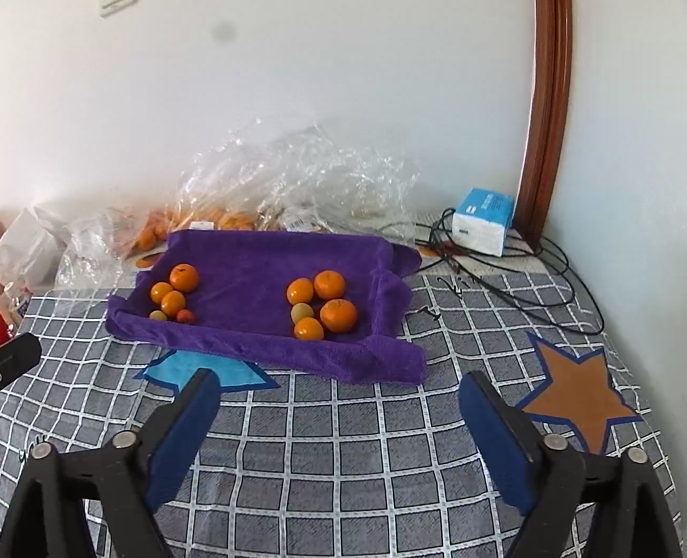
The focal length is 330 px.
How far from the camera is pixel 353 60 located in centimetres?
46.3

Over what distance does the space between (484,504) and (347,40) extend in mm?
638

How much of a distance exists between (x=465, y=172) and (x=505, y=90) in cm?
18.9

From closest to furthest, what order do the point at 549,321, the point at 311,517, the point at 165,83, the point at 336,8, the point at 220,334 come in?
the point at 311,517, the point at 220,334, the point at 549,321, the point at 336,8, the point at 165,83

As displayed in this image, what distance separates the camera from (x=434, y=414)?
28.0 centimetres

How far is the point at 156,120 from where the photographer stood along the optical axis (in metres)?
0.493

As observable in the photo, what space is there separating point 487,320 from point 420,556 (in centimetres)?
28.1

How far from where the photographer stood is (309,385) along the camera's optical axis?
31.6 cm

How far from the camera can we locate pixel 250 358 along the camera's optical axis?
33.6 centimetres

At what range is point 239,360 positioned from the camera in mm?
341

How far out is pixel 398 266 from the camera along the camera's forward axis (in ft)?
1.493

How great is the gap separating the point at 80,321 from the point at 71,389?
131 mm

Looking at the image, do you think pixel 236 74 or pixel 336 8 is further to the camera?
pixel 236 74

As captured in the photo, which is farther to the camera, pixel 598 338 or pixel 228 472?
pixel 598 338

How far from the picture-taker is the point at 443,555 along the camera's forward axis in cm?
17.5

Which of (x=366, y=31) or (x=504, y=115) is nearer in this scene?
(x=366, y=31)

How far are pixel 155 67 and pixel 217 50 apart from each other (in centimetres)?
12.8

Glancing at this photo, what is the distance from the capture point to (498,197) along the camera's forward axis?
1.758 ft

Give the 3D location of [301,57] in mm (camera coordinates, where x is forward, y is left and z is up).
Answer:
(456, 69, 374)

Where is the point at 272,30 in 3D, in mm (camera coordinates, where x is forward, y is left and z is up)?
(422, 118, 418)

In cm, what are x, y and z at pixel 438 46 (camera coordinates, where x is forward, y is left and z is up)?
(44.5, -16.5, 40.5)

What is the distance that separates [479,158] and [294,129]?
1.164ft

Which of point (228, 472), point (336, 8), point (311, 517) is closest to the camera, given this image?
point (311, 517)
